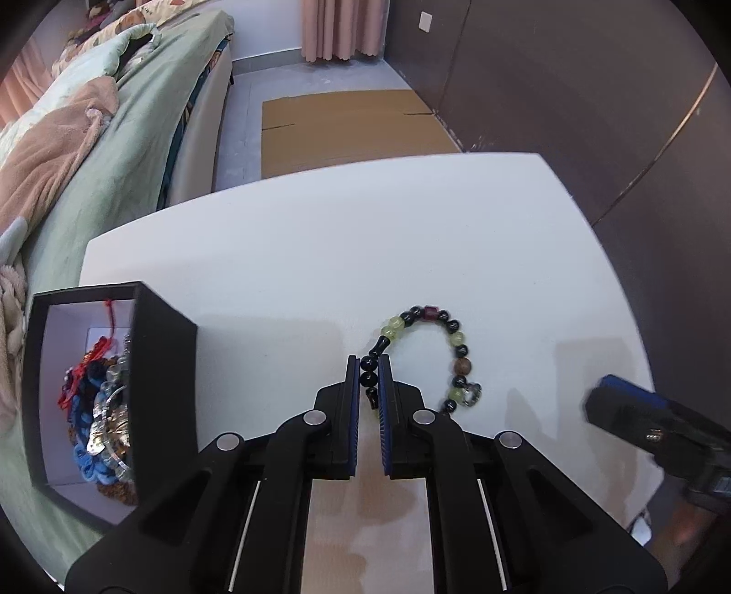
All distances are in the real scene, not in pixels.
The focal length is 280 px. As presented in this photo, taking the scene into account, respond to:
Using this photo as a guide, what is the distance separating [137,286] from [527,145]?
83.2 cm

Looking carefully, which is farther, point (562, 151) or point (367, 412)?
point (562, 151)

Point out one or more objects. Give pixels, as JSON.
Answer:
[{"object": "silver ring charm", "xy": [471, 394]}, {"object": "beaded bracelet", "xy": [450, 347]}, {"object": "bed", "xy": [119, 151]}]

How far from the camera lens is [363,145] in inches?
33.47

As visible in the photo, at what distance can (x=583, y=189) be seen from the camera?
46.5 centimetres

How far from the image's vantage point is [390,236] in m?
0.174

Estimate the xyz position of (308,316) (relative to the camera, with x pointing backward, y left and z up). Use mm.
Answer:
(-150, 31, -13)

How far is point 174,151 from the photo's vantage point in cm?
39.5

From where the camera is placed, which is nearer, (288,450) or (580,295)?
(288,450)

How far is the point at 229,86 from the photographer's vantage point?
3.315ft

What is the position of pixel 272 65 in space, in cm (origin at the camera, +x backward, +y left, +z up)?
(-110.3, 51.0, 125.2)

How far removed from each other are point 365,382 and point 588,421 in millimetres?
158

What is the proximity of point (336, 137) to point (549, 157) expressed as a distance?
68.1 cm

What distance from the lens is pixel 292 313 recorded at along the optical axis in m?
0.150

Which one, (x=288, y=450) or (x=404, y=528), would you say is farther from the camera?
(x=404, y=528)

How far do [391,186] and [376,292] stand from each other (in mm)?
83

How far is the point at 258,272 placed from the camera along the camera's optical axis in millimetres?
157

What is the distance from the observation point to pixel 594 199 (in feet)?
1.450
